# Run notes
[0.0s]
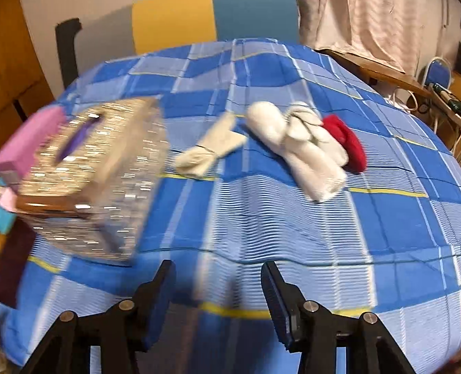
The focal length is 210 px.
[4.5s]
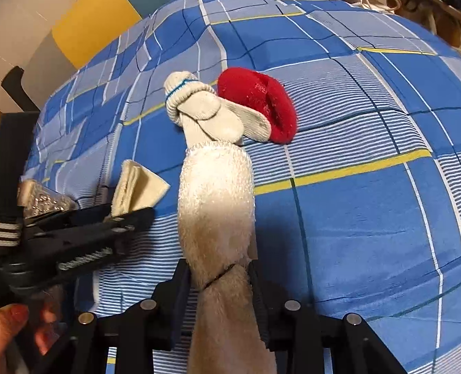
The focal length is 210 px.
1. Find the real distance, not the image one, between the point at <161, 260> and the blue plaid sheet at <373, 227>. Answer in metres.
0.166
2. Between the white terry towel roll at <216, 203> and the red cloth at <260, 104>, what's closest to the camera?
white terry towel roll
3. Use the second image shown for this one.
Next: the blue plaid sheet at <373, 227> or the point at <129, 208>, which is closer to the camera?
blue plaid sheet at <373, 227>
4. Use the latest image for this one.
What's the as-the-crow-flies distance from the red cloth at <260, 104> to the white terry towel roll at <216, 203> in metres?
0.100
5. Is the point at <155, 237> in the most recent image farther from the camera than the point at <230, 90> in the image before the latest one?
No
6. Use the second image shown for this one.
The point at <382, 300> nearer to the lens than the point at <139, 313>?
No
